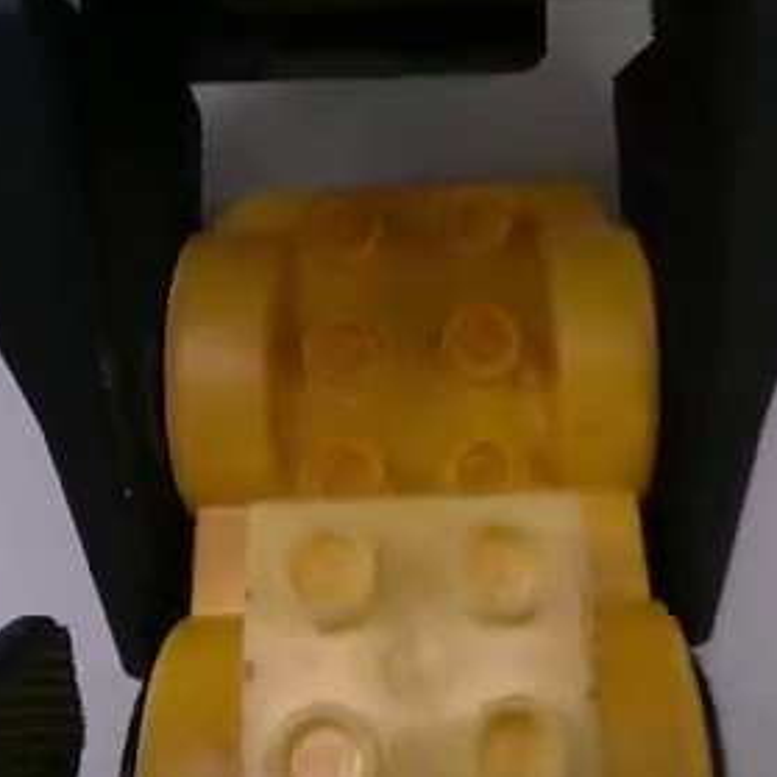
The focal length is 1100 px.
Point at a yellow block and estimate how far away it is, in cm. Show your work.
Location: (369, 341)
Edge pixels: (165, 352), (652, 336)
Span in pixels = sqrt((652 - 165)^2 + (352 - 336)^2) = 487 px
True span ≈ 5.0 cm
Depth = focal length * true span / span in pixels = 1100 * 5.0 / 487 = 11.3 cm
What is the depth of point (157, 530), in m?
0.12
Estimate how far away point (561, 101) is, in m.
0.17
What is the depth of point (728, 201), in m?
0.11
